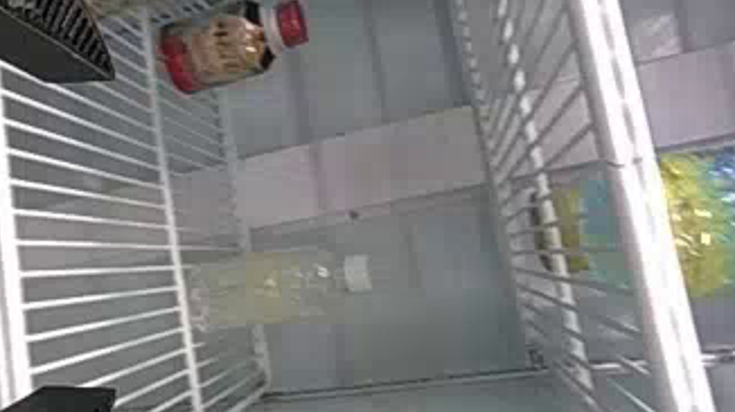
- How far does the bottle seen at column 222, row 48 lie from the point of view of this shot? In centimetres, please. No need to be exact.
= 42
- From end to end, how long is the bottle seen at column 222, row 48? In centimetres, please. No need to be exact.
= 13
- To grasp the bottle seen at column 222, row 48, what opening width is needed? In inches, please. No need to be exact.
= 2
